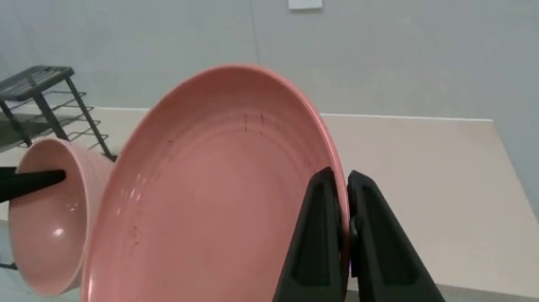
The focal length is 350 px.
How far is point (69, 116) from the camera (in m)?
1.108
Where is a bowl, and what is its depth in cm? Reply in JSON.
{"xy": [46, 216], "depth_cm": 36.6}
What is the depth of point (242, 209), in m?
0.163
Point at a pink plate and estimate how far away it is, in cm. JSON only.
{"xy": [203, 233], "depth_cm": 17.5}
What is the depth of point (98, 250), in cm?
19.0
